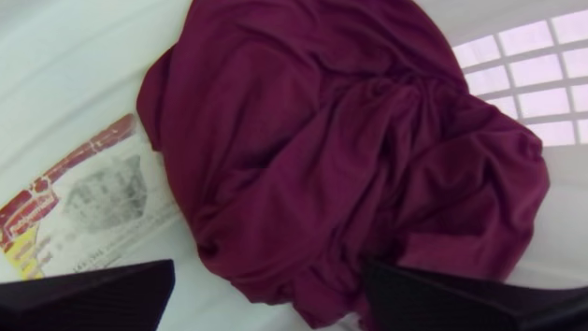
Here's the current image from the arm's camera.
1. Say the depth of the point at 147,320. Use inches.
About 3.1in.
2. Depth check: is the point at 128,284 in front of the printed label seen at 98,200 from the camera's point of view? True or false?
True.
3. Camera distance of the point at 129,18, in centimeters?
About 16.3cm.
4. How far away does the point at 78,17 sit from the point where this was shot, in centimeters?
About 15.0cm.
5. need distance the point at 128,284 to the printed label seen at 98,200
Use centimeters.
About 11.1cm.
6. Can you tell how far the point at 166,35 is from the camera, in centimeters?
About 17.3cm.
